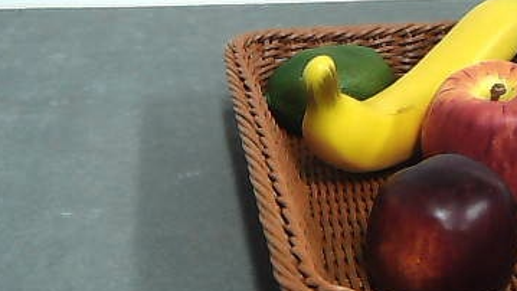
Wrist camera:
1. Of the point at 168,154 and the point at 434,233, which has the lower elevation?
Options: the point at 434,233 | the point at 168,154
the point at 168,154
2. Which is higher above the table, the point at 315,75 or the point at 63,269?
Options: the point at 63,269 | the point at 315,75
the point at 315,75
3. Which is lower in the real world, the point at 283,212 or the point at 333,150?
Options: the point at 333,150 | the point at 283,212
the point at 333,150
